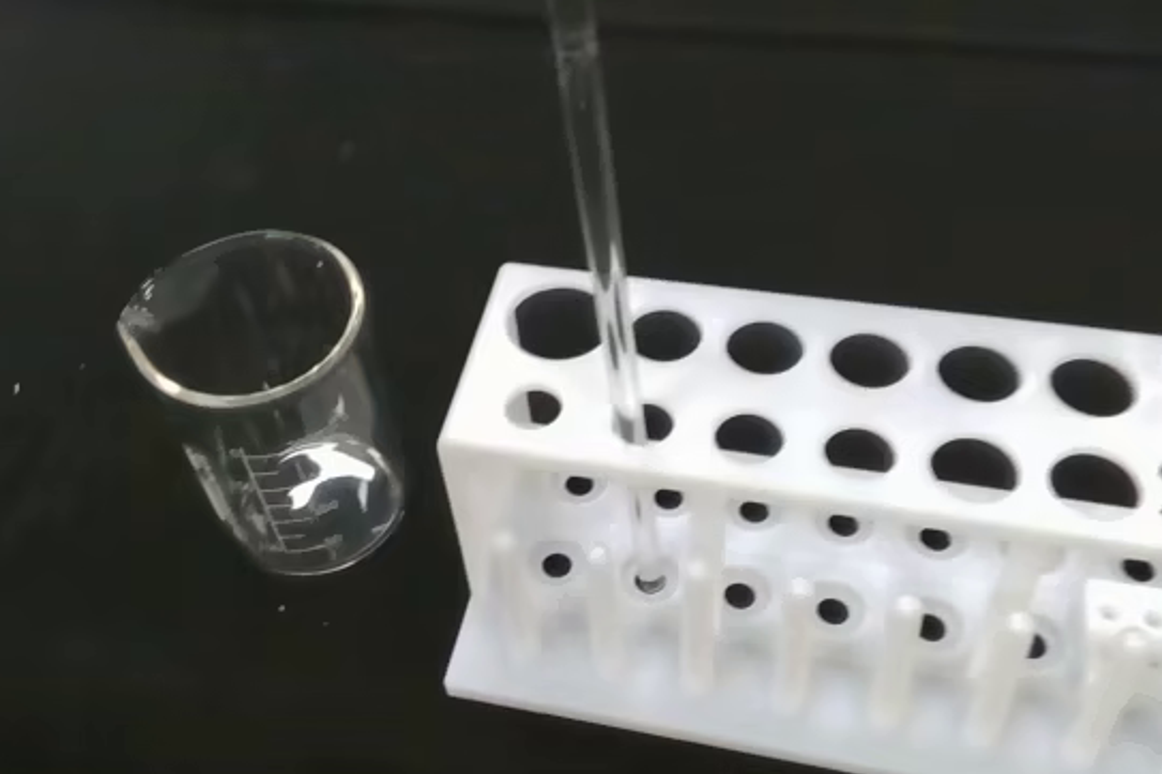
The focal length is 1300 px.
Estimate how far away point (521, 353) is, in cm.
37.0
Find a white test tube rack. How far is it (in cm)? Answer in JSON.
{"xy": [831, 501], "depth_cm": 33.0}
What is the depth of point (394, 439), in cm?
42.0
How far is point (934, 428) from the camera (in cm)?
34.3
